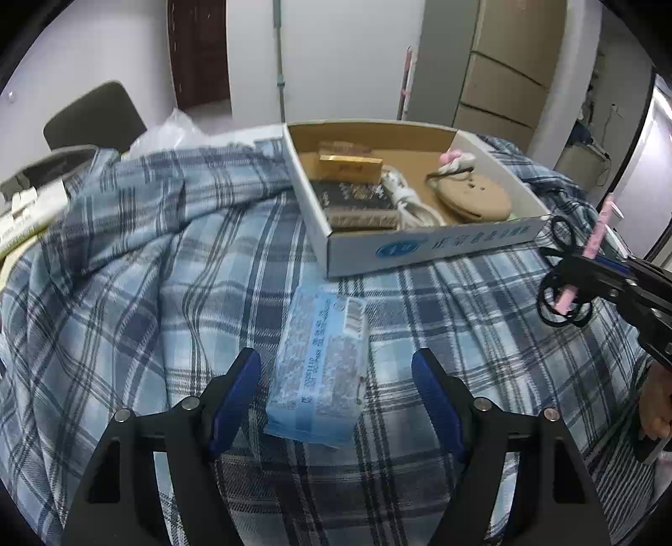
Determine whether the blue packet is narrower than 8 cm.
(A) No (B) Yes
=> B
